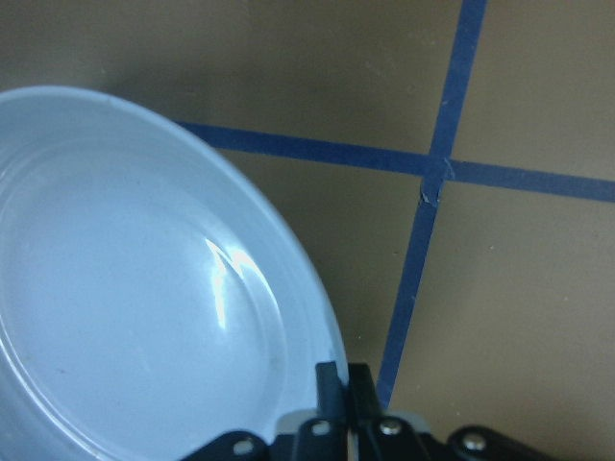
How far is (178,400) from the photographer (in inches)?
7.58

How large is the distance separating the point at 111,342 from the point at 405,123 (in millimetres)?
160

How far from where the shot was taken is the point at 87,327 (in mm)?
190

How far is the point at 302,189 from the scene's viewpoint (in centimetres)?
21.6

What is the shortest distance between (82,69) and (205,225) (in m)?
0.10

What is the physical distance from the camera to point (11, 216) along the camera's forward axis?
0.583 feet

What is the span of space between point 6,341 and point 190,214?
0.339 ft

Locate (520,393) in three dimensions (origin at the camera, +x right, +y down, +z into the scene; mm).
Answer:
(119, 92, 251)

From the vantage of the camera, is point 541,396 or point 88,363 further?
point 541,396

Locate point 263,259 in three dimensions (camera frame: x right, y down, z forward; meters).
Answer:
(-0.018, 0.012, 0.180)

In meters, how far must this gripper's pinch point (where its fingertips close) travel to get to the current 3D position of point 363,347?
0.09

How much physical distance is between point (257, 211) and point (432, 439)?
0.319 feet

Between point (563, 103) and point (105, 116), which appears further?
point (563, 103)

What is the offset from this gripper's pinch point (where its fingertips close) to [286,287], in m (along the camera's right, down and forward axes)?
(-0.021, -0.035, 0.019)

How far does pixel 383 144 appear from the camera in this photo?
20.5 centimetres

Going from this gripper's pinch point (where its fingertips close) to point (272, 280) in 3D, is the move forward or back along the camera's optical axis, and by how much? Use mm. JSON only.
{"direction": "forward", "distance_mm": 21}

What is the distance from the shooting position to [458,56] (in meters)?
0.19

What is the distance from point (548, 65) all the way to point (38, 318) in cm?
24.2

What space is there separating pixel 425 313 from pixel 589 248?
8.5cm

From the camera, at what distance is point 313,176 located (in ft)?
0.70

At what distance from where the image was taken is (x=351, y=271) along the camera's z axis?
0.23 meters

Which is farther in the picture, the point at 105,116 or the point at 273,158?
the point at 273,158

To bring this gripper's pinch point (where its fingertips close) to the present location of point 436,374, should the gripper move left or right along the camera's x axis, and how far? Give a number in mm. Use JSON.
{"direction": "right", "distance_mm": 59}

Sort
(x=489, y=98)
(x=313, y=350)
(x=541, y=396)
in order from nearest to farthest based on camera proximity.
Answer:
(x=313, y=350)
(x=489, y=98)
(x=541, y=396)

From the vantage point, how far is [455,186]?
210 mm

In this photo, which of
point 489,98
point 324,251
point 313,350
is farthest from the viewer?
point 324,251

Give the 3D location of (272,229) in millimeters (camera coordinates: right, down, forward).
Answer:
(-14, -1, 173)
